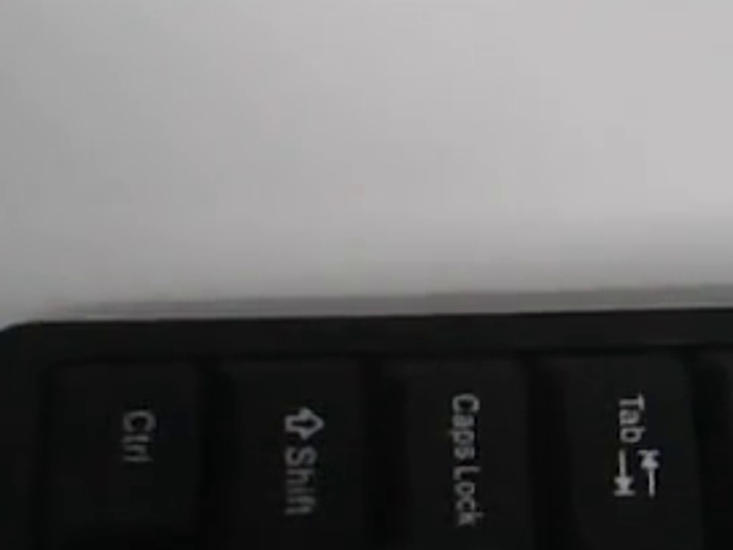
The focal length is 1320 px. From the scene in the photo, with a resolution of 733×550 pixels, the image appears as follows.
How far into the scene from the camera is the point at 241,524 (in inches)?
5.75

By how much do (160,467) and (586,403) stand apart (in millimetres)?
49

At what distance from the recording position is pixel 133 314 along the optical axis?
0.576 feet

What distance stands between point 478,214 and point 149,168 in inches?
1.78

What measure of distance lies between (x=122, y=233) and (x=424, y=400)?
0.052 metres

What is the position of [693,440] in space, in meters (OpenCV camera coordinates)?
(0.038, 0.019, 0.150)

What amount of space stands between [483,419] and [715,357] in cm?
2.9

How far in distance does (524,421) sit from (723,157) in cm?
5.9

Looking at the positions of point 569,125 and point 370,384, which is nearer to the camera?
point 370,384

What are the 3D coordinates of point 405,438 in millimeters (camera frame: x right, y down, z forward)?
(4, 19, 151)

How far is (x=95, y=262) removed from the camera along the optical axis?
17.8 cm

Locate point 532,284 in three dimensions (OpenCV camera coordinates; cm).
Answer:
(2.2, 0.1, 17.9)

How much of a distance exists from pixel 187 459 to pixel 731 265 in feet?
0.264

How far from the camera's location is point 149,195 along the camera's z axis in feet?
0.597

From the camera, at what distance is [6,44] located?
0.190 metres

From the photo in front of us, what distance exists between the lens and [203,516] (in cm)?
14.8

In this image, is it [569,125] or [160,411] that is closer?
[160,411]

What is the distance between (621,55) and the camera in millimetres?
193

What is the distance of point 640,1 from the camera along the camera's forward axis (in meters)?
0.196

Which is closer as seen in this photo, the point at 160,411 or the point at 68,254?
the point at 160,411

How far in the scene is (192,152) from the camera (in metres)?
0.185
